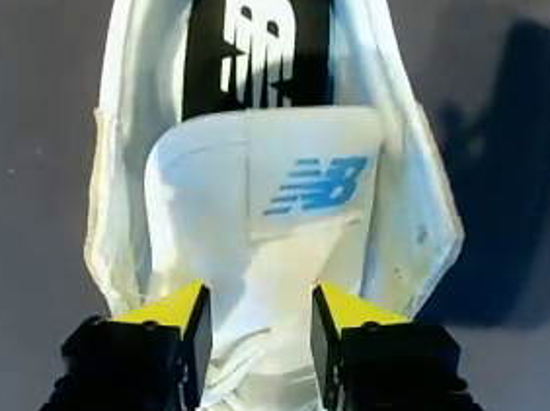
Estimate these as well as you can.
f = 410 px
Q1. What distance is the spot at (525,238) from the camera at, in millimeters? Tell me briefly.
A1. 212 mm from the camera.

Q2. What distance is the spot at (527,234) from the camera at, in millimeters? Tell me briefly.
A2. 211 mm from the camera.

Q3. What distance is the spot at (449,156) from the camera at, in millimeters? Tell me briefly.
A3. 201 mm from the camera.

Q4. What distance is the spot at (53,322) from the camera at, in millimeters? Tell me briefly.
A4. 209 mm from the camera.

Q5. What distance is the spot at (22,110) from the camera at, in millimeters? Tell me briefly.
A5. 186 mm from the camera.

Q6. What distance is the spot at (511,265) from the camera at, in millimeters? Tell me briefly.
A6. 214 mm from the camera.

Q7. Estimate the real-world distance between the spot at (511,265) and the spot at (53,322). Measure in millimeters. Answer in a sentence.
A7. That's roughly 268 mm.

